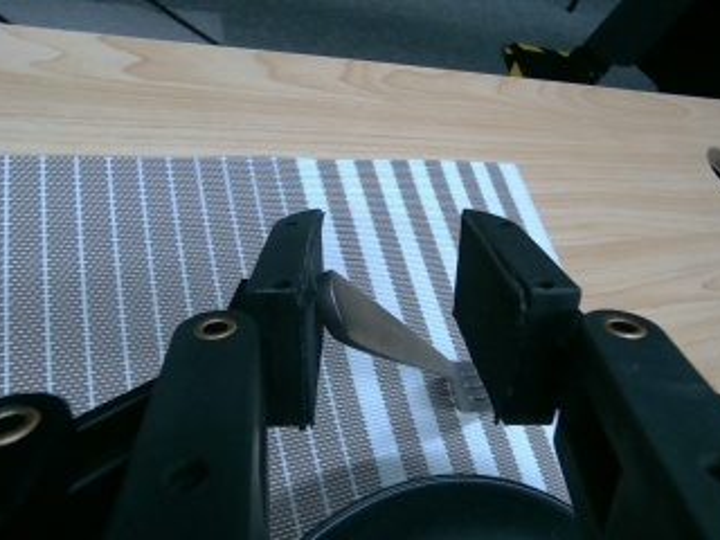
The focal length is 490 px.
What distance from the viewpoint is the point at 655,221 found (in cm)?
34.7

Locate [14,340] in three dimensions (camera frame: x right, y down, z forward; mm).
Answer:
(-126, 26, 177)

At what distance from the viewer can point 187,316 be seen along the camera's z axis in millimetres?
202

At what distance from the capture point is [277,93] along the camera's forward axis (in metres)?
0.274

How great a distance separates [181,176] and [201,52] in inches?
3.34

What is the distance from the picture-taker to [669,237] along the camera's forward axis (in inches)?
13.59

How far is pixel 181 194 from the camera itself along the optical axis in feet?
0.737

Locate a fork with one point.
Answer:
[388,338]

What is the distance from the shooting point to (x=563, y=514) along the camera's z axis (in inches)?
7.55

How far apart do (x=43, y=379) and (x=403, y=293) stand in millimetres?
154

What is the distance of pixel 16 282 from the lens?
0.185 m

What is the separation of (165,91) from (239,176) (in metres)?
0.061

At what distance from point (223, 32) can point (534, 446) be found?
1.239 m

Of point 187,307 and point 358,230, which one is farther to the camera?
point 358,230

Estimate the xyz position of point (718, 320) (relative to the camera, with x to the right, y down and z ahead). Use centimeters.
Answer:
(24.1, 3.4, 32.4)

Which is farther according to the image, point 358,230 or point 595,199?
point 595,199

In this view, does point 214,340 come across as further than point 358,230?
No

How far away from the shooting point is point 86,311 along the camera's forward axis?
18.9cm
